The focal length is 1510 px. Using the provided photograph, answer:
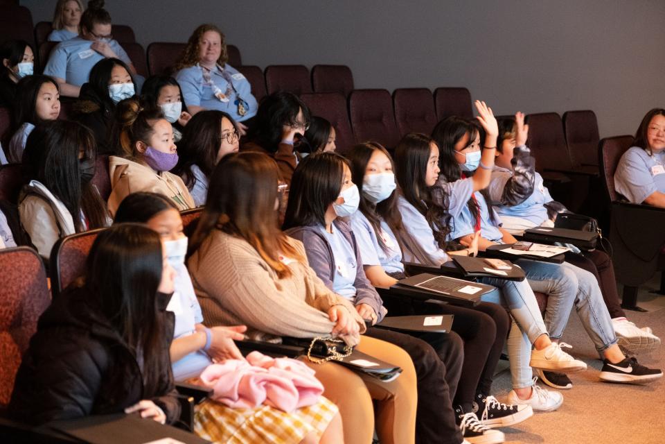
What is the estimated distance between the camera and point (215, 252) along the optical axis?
423 cm

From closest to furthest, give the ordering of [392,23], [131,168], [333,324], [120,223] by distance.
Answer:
[120,223] < [333,324] < [131,168] < [392,23]

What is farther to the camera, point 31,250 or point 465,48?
point 465,48

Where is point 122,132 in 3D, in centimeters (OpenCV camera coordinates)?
(-82, -35, 590)

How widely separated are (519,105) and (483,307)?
25.5 feet

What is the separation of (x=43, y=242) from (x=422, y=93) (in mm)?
6538

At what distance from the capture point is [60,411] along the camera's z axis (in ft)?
9.78

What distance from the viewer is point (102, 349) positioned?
123 inches

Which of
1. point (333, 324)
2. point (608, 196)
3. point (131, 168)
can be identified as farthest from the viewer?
point (608, 196)

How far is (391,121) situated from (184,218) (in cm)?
605

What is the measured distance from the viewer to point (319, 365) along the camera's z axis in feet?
14.0

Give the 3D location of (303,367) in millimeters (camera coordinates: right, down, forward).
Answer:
(-76, 374, 3894)

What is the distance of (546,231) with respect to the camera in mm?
6959

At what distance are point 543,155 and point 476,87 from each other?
8.47ft

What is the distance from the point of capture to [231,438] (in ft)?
11.8

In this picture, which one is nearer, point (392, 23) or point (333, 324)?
point (333, 324)

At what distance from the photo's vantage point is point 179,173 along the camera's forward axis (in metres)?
6.15

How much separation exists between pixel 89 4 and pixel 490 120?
3.64 metres

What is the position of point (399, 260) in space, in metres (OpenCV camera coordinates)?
(0.26, 0.15, 5.92)

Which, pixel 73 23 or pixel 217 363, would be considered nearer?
pixel 217 363

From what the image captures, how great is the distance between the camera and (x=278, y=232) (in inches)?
178

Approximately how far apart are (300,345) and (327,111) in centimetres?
549

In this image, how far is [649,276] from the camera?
27.6 feet
